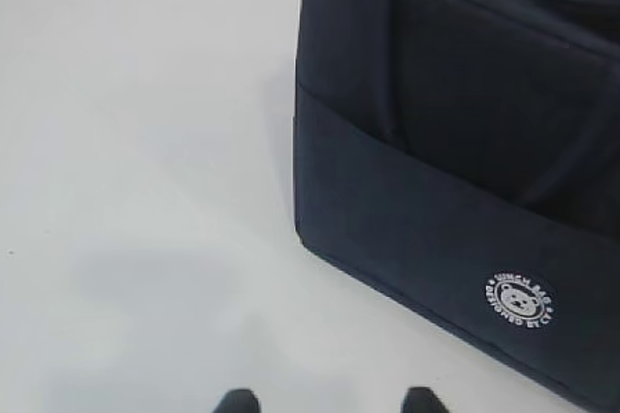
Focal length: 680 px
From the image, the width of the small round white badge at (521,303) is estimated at 3.4cm.
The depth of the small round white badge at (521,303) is 32.8cm.
